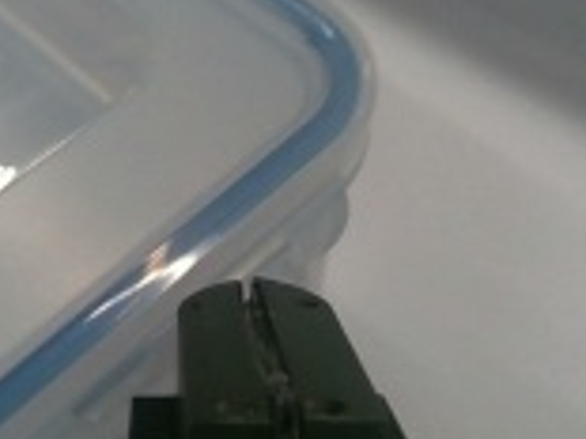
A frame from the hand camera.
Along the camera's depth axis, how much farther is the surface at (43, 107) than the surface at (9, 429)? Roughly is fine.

2 inches

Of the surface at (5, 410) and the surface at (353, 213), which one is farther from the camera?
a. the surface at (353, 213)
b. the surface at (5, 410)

a

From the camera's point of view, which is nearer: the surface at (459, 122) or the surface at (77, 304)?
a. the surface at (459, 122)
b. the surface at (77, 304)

b

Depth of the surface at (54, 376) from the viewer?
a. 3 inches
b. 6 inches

b

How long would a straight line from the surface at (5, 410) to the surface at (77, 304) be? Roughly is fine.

1 inch

